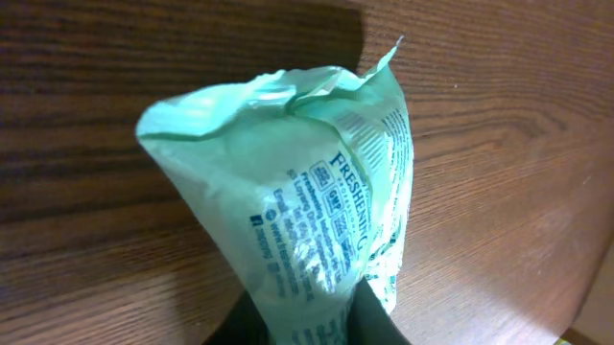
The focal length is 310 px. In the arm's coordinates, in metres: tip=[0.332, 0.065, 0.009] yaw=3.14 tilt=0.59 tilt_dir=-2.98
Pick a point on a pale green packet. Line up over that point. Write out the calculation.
Pale green packet: at (280, 149)
Where the gripper would land: (275, 256)
Error right in the image ≈ -0.010 m
Error up in the image ≈ 0.046 m
Image right, in the arm's axes = (cos(yaw), sin(yaw)) = (cos(3.14), sin(3.14)) = (-1.000, 0.002)
Image up, in the arm's axes = (-sin(yaw), cos(yaw)) = (-0.002, -1.000)
Move = error right × image right + error up × image up = -0.010 × (-1.000, 0.002) + 0.046 × (-0.002, -1.000) = (0.010, -0.046) m
Goal = tip + move = (0.332, 0.065) + (0.010, -0.046) = (0.342, 0.019) m
Length of the move = √(0.010² + (-0.046)²) = 0.047 m
Lined up to begin with (within 0.02 m)? 0.047 ≥ 0.02, so no
